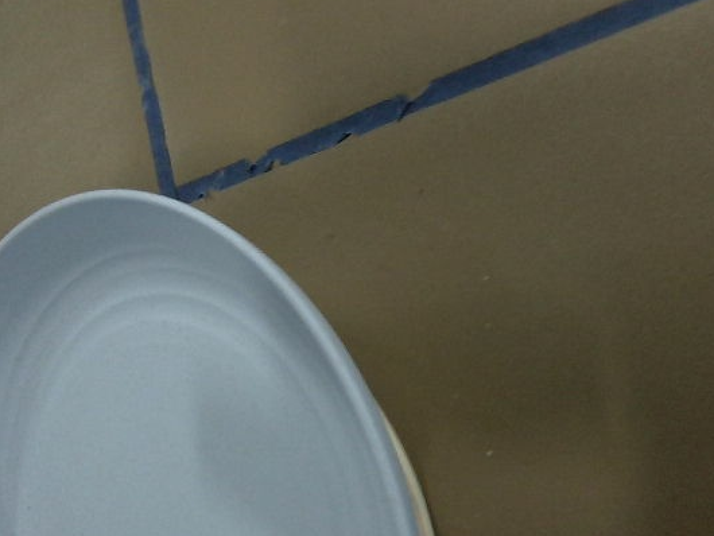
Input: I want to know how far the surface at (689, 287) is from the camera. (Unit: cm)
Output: 21.4 cm
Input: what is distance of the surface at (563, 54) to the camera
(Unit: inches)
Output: 9.3 in
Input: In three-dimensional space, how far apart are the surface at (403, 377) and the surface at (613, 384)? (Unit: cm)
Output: 8.1 cm
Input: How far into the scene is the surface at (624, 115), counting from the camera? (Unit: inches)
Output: 8.9 in
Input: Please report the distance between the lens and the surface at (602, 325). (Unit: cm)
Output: 22.7 cm
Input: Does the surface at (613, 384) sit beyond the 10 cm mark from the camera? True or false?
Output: True
